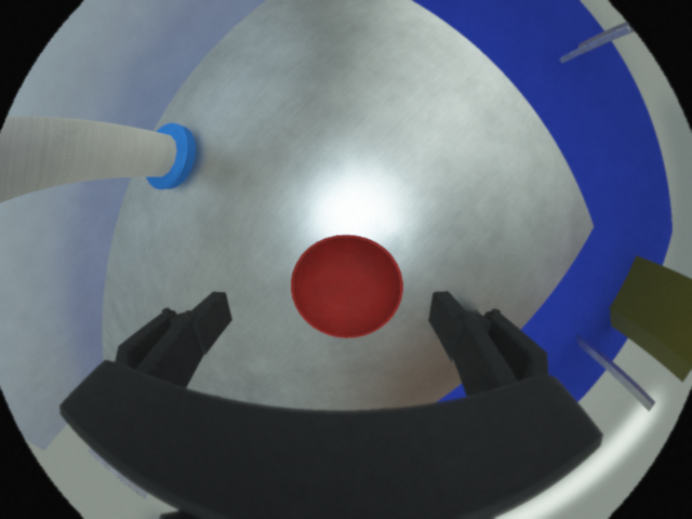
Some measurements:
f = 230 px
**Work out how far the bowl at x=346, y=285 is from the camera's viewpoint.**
Estimated at 26.0 cm.

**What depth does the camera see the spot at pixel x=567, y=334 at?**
That's 137.1 cm.

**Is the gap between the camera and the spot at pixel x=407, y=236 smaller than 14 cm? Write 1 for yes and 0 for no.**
0

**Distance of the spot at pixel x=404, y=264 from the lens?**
Maybe 25.6 cm.

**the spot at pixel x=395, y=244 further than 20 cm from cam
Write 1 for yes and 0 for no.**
1

